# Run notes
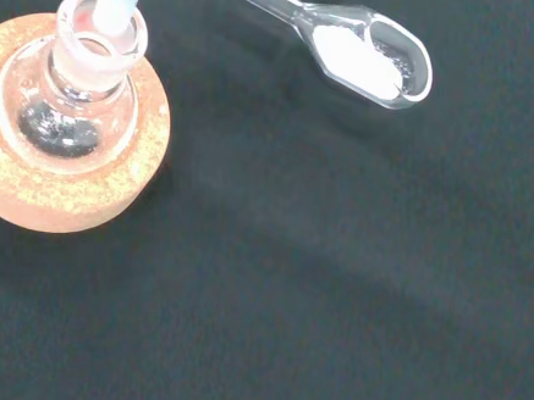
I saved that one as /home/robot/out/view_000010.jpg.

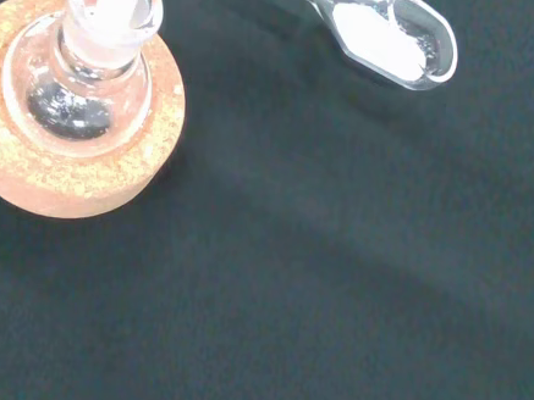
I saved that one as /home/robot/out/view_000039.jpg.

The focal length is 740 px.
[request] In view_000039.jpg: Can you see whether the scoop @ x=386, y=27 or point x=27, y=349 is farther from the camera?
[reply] scoop @ x=386, y=27
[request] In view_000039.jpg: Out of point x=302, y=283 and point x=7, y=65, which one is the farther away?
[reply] point x=302, y=283
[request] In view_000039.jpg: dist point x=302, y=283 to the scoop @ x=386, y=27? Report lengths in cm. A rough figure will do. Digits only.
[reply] 12
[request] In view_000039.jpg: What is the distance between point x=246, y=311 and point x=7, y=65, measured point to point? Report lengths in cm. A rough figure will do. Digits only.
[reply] 13
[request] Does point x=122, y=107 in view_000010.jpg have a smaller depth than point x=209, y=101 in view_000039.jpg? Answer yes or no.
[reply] Yes
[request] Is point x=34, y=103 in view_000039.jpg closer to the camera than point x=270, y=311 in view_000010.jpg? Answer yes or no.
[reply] Yes
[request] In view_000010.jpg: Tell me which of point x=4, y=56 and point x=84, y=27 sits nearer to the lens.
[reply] point x=84, y=27
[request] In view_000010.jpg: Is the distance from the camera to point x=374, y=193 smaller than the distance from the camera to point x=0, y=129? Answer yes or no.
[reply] No
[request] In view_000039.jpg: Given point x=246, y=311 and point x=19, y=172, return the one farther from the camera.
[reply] point x=246, y=311
